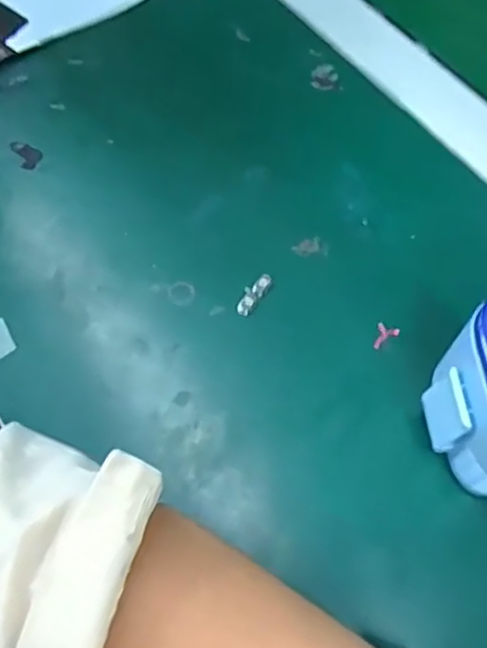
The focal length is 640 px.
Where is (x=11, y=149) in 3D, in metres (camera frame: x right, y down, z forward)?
(-0.141, -0.107, 0.391)

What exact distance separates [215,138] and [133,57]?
84mm

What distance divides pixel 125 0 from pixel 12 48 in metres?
0.087

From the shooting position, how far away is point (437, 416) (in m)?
0.296

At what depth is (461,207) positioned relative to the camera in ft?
1.198

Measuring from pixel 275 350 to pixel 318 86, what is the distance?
18.2cm

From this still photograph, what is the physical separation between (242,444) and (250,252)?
0.347 ft

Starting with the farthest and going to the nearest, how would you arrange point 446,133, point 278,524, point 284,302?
point 446,133 → point 284,302 → point 278,524

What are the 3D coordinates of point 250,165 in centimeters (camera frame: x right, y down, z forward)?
(0.4, -9.6, 38.3)

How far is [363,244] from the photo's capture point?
0.360m

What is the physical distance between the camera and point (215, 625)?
0.225m

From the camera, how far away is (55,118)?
0.400 m

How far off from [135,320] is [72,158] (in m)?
0.119

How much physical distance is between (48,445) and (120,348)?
0.253 ft

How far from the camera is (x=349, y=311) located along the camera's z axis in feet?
1.129

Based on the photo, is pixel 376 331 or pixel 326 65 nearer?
pixel 376 331

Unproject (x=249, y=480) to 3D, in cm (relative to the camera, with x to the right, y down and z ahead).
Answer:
(0.3, 7.6, 32.0)

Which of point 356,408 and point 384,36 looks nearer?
point 356,408

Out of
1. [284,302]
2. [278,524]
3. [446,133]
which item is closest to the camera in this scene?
[278,524]

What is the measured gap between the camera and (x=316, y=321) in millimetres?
343

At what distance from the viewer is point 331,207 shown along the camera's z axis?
1.210 ft

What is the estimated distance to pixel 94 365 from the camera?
13.12 inches

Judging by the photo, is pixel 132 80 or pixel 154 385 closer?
pixel 154 385
